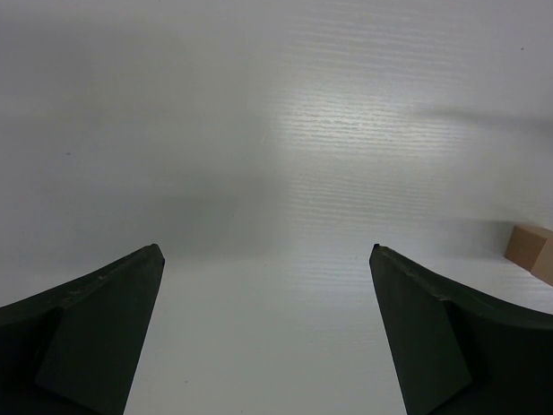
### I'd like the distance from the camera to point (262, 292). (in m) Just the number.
0.266

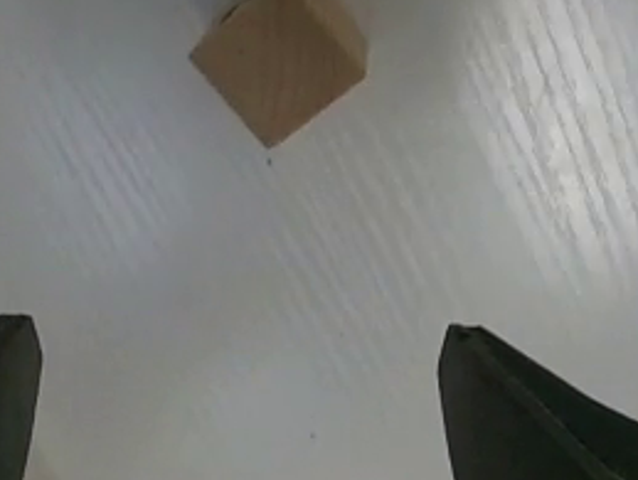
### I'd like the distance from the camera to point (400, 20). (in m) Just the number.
0.241

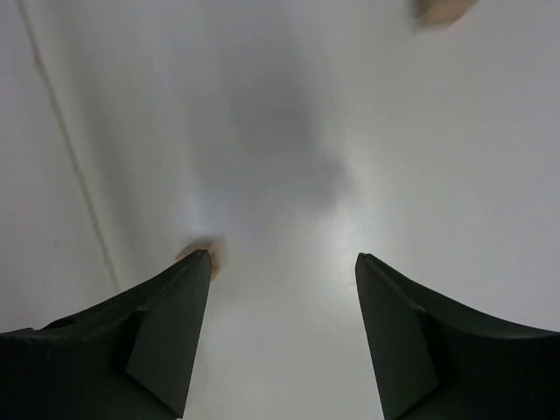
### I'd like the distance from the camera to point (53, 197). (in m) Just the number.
0.323

